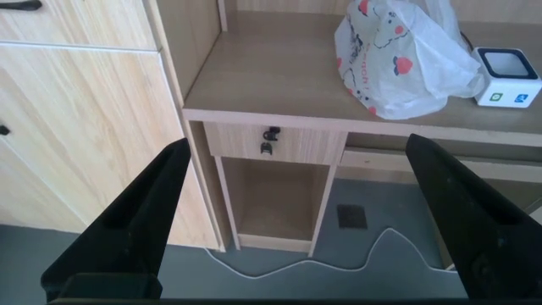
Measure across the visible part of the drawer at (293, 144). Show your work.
True size ≈ 28.3 cm
Opposite edges: (207, 138), (343, 148)
Size in pixels = sqrt((343 - 207)^2 + (148 - 138)^2) = 136 px
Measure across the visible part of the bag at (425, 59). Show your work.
True size ≈ 23.9 cm
Opposite edges: (337, 59), (474, 59)
Size in pixels = 474 - 337 = 137 px
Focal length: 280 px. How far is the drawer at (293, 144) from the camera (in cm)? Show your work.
Distance = focal length * true size / size in pixels = 280 * 28.3 / 136 = 58.3 cm
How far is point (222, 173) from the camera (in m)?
0.690
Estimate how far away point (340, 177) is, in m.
1.223
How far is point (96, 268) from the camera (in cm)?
7.1
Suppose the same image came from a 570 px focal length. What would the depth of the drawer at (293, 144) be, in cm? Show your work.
Distance = focal length * true size / size in pixels = 570 * 28.3 / 136 = 118.6 cm
